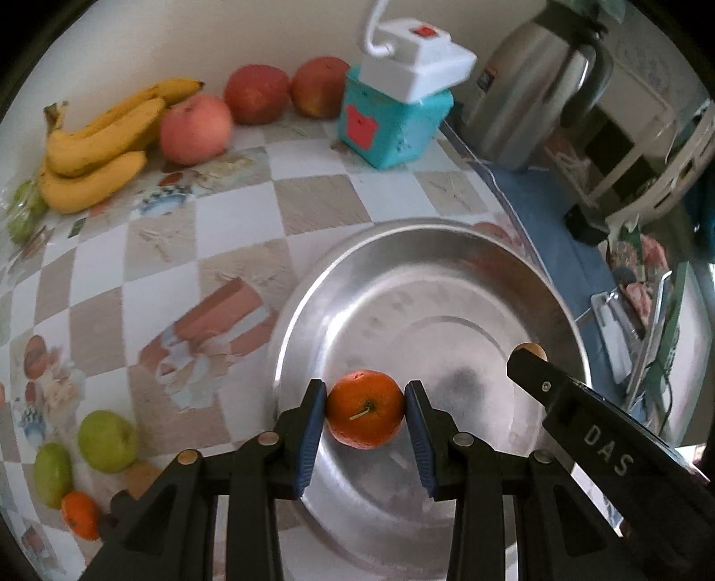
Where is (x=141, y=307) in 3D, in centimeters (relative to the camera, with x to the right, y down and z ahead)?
(-14.9, -0.5, 14.2)

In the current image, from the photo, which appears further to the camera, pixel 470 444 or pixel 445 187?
pixel 445 187

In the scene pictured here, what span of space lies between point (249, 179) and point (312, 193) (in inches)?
2.20

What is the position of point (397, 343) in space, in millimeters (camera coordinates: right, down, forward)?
(23, 18, 173)

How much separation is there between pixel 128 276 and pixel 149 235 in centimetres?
3.6

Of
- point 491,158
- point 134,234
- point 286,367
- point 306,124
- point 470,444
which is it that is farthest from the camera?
point 491,158

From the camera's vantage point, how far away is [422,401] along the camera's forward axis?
0.328 feet

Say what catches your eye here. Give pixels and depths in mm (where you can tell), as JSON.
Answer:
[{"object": "steel kettle", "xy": [536, 85]}, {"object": "orange tangerine", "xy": [364, 414], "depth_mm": 106}, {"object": "large steel bowl", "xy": [447, 250], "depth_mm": 180}, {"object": "teal box", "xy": [393, 121], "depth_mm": 175}, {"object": "brown fruit", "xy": [531, 349]}]

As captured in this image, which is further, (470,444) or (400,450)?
(400,450)

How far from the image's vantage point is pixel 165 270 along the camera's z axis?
6.05 inches

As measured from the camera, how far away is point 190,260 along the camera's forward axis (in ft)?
0.526

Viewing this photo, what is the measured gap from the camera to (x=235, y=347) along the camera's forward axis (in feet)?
0.493

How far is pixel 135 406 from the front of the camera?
0.399 ft

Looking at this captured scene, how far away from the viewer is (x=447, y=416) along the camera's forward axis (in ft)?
0.298

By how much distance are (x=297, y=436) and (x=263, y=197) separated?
0.178m

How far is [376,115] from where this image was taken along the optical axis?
0.178m

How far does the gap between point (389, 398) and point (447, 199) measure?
0.653 feet

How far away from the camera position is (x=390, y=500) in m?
0.137
